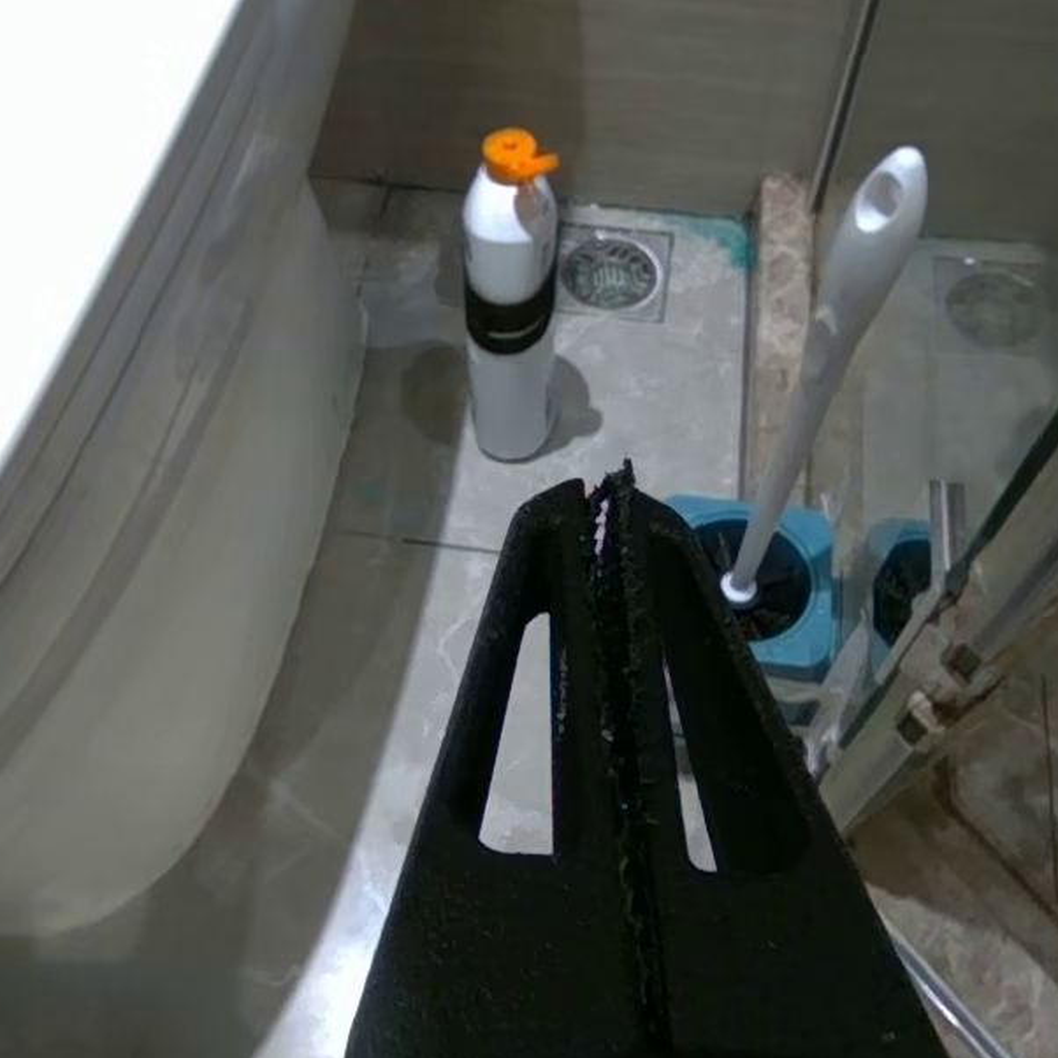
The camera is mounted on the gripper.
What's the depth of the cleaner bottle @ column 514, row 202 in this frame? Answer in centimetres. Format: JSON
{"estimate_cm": 64.5}
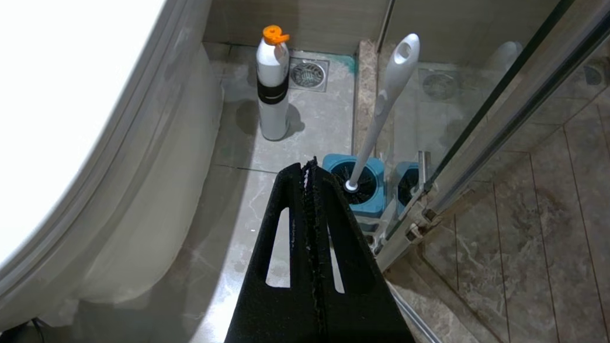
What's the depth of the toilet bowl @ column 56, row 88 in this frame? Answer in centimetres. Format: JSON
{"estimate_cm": 35.6}
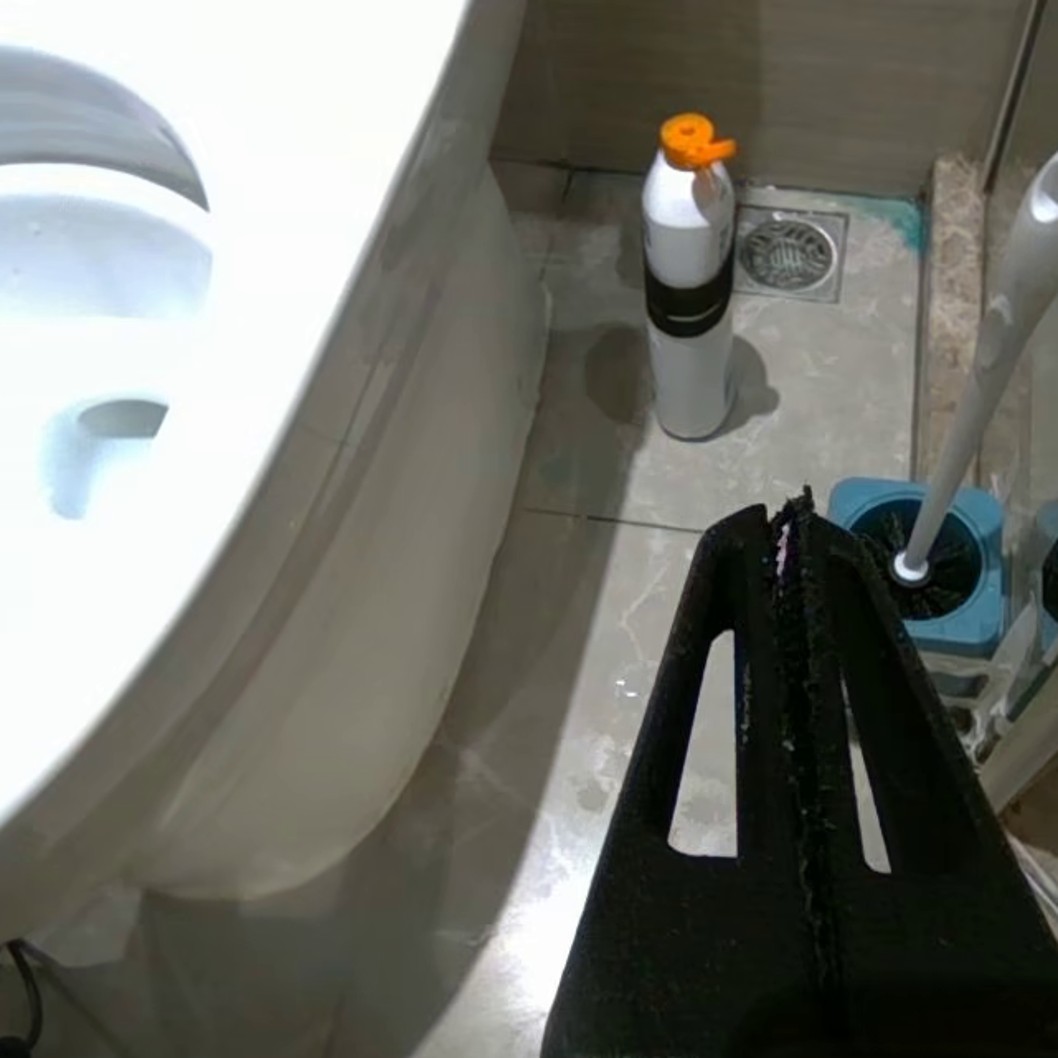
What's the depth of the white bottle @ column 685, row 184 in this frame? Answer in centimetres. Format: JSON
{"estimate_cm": 61.5}
